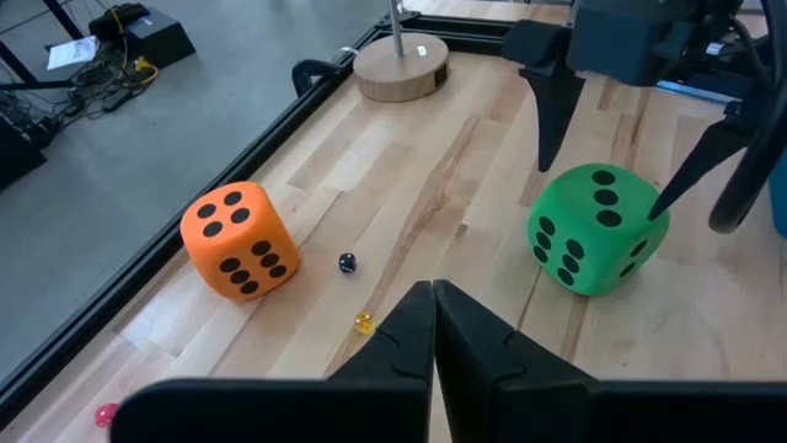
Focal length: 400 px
(1) How far is the bright green die at (594, 238) in front of your fingers, counting only the direction they point?
Solution: around 16.9 centimeters
(2) Find the left/right offset of the bright green die at (594, 238) relative to the tips of the gripper.
Solution: 13.1 centimeters to the right
